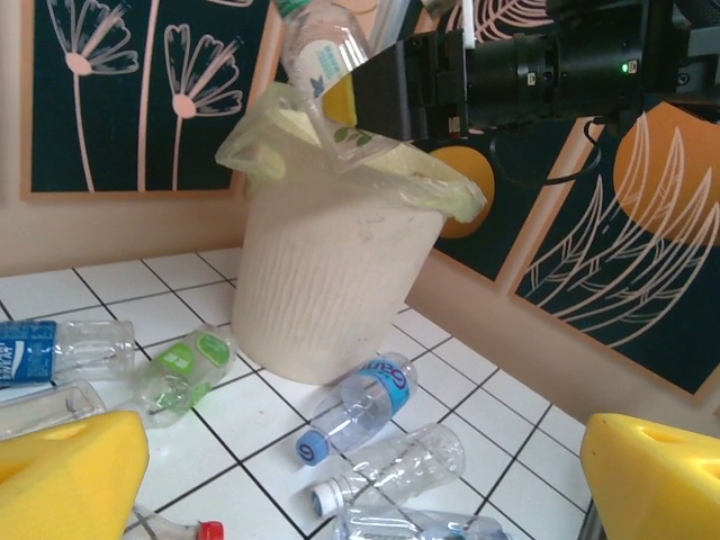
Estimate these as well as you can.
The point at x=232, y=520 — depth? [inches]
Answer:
15.4
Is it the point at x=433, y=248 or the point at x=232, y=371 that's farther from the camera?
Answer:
point at x=433, y=248
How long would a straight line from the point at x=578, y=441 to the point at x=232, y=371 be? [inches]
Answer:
20.5
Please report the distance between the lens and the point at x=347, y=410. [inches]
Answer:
19.3
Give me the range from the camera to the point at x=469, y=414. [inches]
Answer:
25.1
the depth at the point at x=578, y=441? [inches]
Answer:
26.3
